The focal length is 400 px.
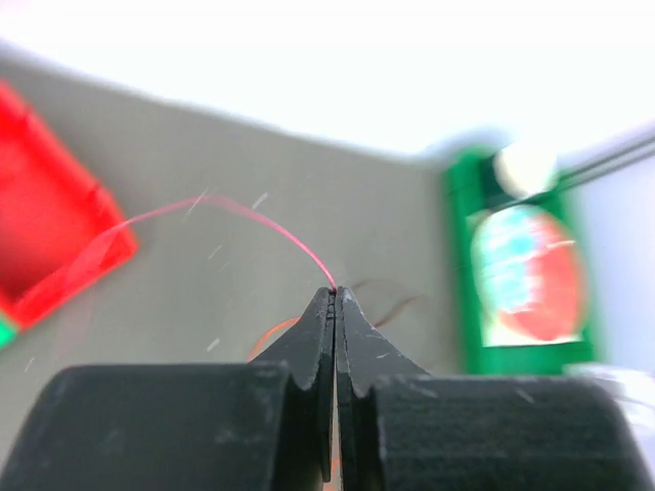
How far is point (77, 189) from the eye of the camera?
384 mm

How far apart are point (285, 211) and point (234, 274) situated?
0.352ft

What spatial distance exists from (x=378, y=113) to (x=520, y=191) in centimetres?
23.4

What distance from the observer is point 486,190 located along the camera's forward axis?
616 millimetres

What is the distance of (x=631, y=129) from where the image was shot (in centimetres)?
62.5

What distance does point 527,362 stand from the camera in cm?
62.0

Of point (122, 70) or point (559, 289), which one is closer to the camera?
point (122, 70)

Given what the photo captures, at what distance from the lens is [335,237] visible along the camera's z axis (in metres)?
0.541

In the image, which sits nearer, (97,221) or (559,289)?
(97,221)

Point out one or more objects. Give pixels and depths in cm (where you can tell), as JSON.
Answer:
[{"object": "thin pink cable", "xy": [256, 216]}, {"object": "red bin", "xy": [45, 220], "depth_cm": 40.2}]

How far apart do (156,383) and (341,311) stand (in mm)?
84

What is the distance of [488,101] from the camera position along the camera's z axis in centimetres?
56.2

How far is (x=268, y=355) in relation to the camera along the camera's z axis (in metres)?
0.087

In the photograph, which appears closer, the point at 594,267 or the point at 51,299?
the point at 51,299

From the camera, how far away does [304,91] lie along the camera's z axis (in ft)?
1.784

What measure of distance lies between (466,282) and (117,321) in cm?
46.2

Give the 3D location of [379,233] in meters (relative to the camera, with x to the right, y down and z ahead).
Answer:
(0.066, -0.018, 0.574)

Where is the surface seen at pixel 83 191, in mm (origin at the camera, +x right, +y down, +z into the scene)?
(-238, -52, 378)
